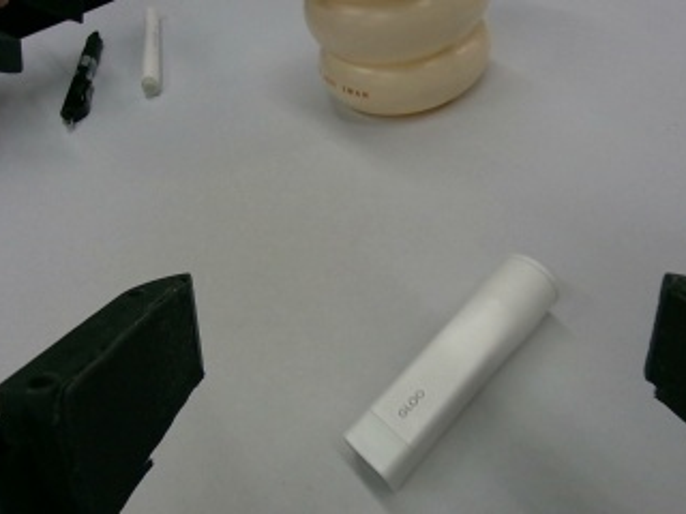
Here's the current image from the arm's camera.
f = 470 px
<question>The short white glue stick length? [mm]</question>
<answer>92 millimeters.</answer>
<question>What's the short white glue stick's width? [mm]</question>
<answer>22 millimeters.</answer>
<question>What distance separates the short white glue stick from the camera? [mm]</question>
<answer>155 millimeters.</answer>
